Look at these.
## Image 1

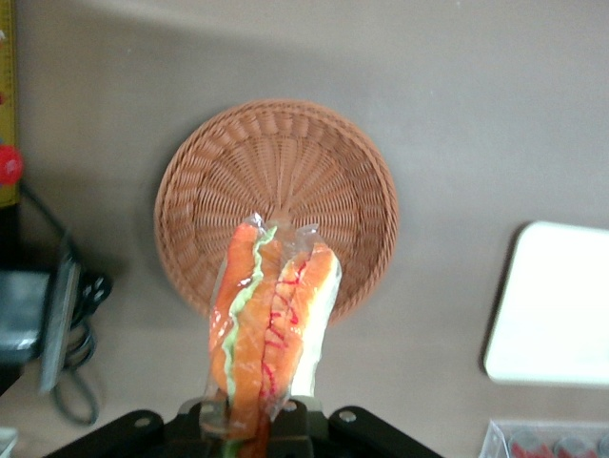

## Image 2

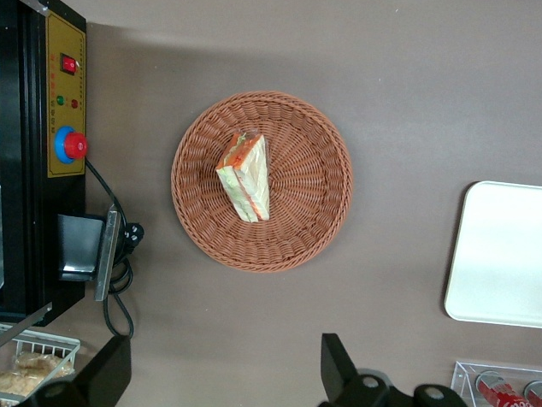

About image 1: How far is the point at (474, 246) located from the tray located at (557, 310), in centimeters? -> Approximately 18.9 centimetres.
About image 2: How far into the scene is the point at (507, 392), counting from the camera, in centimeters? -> Depth: 60.0 centimetres.
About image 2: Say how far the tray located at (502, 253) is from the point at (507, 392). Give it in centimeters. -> Best guess: 25.7 centimetres.
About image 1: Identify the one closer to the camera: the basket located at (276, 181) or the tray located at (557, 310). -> The basket, I think.
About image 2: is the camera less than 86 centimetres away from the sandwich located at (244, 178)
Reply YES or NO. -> YES
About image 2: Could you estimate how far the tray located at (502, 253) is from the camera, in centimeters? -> It's about 59.4 centimetres away.
